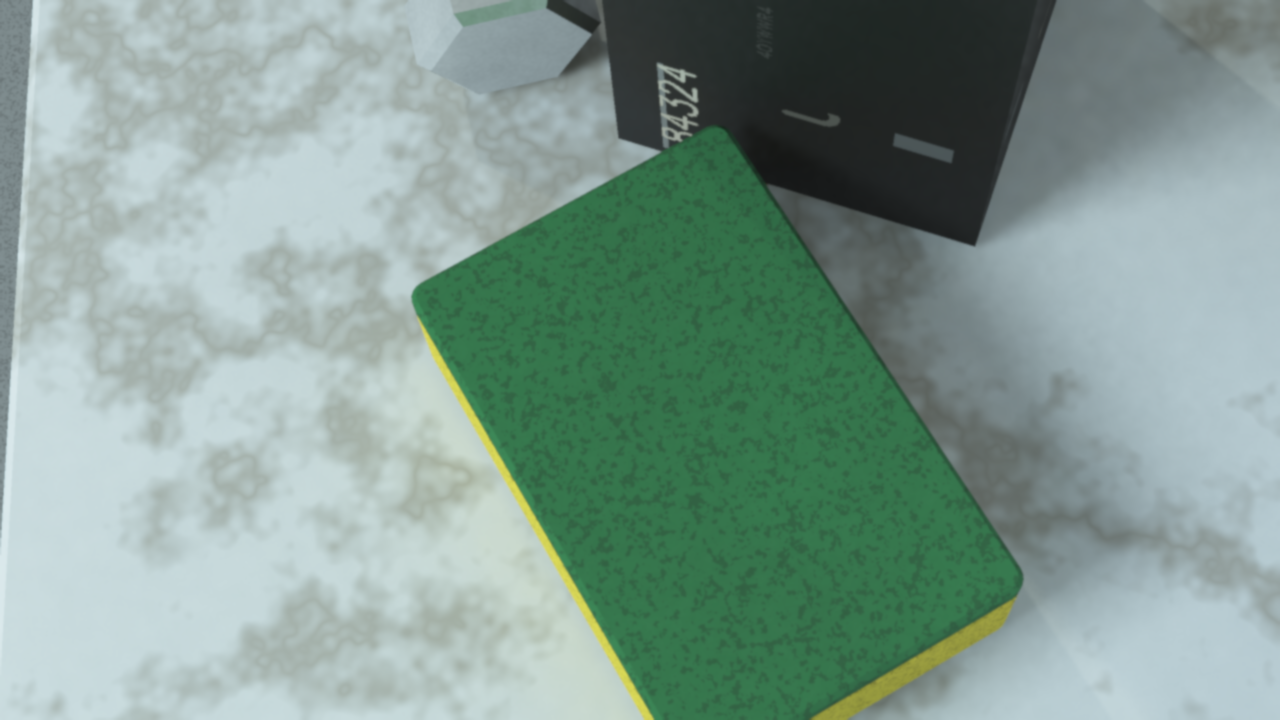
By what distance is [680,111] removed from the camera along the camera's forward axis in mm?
409

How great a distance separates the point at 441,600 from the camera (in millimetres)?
400

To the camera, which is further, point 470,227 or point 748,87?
point 470,227

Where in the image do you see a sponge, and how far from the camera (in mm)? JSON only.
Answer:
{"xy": [715, 448], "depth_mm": 377}

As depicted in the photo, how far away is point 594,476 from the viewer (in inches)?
14.83

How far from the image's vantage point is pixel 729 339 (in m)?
0.384

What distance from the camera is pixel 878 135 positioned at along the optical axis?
0.390 m

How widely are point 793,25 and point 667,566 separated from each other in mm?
92

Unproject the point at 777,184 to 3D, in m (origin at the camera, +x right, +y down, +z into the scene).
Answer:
(0.026, -0.034, 0.424)

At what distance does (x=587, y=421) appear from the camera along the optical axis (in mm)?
380

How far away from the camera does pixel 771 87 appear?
1.270ft

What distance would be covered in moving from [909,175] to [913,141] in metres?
0.014

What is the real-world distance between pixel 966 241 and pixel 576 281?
0.079 m

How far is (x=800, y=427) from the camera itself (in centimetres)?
37.8

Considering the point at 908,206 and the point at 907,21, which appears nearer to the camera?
the point at 907,21

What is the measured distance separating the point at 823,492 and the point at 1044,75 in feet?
0.354

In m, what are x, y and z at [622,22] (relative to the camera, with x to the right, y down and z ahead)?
(-0.003, -0.059, 0.384)
